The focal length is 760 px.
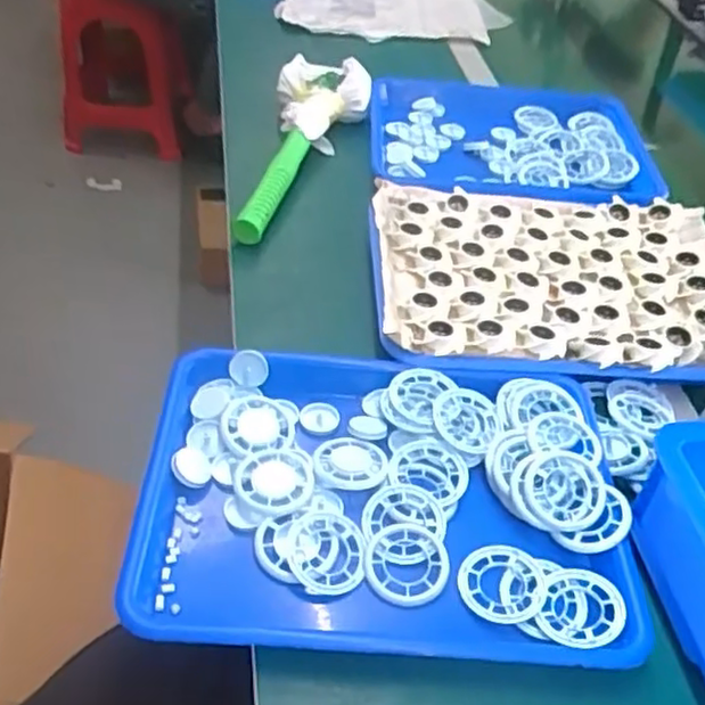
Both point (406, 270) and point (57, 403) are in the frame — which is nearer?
point (406, 270)

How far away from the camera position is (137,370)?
1.955 m

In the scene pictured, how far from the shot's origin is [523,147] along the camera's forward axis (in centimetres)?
94.2

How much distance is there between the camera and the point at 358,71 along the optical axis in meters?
0.948

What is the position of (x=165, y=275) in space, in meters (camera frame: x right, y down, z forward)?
(-0.459, -0.189, 1.865)

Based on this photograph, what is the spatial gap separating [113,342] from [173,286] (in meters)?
0.229

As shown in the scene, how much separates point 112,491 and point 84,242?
112.7 cm

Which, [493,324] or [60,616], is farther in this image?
[60,616]

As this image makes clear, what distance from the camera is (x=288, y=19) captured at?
1.231 m

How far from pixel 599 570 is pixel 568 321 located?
0.788 feet

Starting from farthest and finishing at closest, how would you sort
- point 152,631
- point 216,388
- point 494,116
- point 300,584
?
1. point 494,116
2. point 216,388
3. point 300,584
4. point 152,631

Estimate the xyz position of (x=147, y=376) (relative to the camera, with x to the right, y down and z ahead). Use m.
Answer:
(-0.535, 0.063, 1.961)

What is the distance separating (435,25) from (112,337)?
3.723ft

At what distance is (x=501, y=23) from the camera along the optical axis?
1223 mm

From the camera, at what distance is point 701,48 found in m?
1.322

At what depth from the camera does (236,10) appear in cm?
133.4

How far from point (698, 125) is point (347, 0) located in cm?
66.0

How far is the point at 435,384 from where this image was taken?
24.07 inches

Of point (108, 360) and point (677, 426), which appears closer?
point (677, 426)

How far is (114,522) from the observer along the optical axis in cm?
100.6

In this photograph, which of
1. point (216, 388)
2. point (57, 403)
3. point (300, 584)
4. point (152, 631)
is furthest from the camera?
point (57, 403)

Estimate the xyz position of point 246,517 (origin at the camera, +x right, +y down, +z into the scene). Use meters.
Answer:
(-0.075, 0.116, 0.525)

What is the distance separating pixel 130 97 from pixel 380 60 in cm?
143.1
